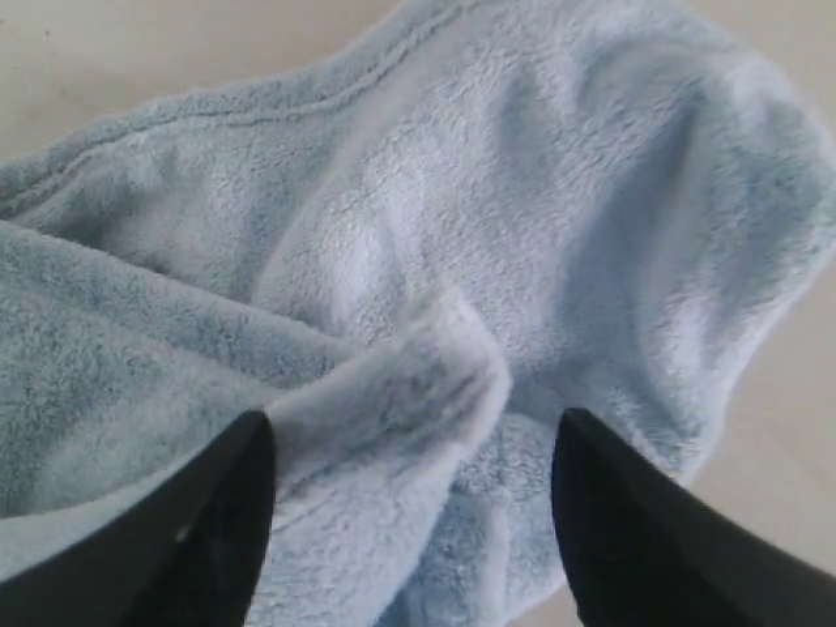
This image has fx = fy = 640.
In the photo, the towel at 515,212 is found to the right of the gripper.
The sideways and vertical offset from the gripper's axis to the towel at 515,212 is 3 cm to the right and 2 cm up.
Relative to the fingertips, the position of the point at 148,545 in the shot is lower.
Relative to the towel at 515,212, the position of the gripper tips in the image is lower.
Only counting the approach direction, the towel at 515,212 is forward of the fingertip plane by 10 cm.
